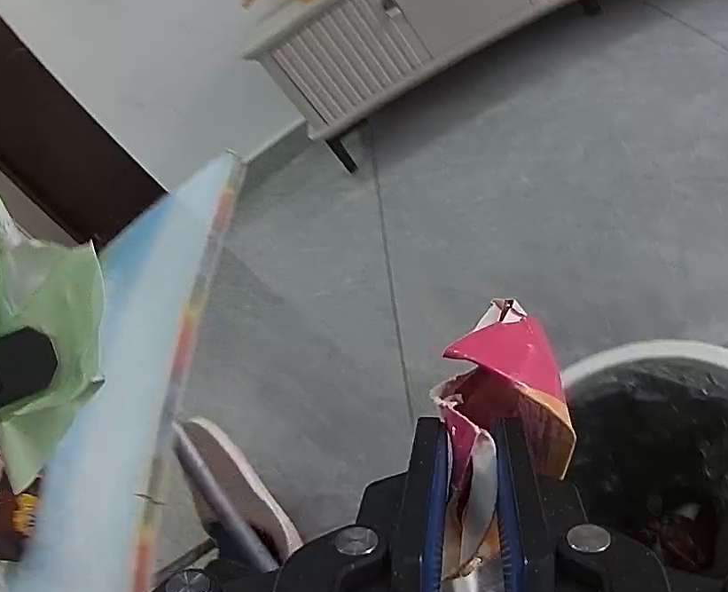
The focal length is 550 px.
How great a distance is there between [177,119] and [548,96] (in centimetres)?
106.8

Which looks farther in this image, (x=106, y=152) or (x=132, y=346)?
(x=106, y=152)

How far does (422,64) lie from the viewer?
1148mm

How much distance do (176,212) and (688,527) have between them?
51.0 cm

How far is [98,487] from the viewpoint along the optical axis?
0.853 feet

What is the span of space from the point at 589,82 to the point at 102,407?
3.451ft

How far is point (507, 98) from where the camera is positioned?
112.7 centimetres

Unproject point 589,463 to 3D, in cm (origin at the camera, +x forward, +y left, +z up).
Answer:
(35.3, -15.7, -12.1)

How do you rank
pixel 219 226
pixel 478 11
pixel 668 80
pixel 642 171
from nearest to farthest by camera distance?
pixel 219 226 → pixel 642 171 → pixel 668 80 → pixel 478 11

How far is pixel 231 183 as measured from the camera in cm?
39.5

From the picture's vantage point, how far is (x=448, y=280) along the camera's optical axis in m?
0.889

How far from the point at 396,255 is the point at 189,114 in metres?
0.900

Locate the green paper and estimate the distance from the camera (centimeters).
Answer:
[33, 318], 13.6 centimeters

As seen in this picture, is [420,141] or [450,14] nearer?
[450,14]

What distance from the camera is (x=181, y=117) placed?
4.979 feet

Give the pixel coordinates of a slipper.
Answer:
(236,497)

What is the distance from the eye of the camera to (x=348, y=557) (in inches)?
2.90

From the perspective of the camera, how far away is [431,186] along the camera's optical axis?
108.6 centimetres

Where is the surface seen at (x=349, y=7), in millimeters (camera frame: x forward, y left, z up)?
(1053, 53, 610)
